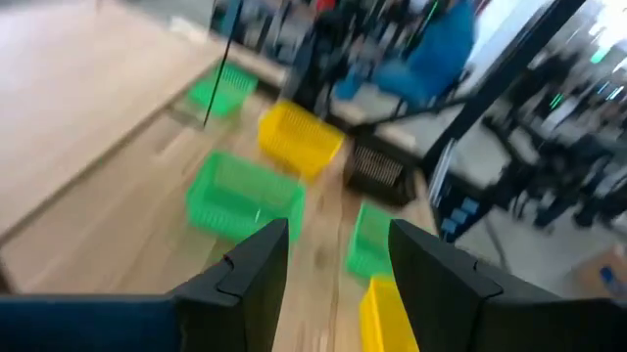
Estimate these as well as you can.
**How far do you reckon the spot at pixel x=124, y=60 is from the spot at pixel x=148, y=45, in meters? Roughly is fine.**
The distance is about 0.06 m.

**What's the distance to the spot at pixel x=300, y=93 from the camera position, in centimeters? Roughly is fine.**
76 cm, roughly.

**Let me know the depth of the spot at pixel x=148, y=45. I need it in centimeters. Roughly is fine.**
Maybe 41 cm.

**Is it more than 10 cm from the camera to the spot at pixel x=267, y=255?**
No.

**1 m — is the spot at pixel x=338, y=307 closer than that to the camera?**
Yes.

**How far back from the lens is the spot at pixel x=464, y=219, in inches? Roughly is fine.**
About 36 in.

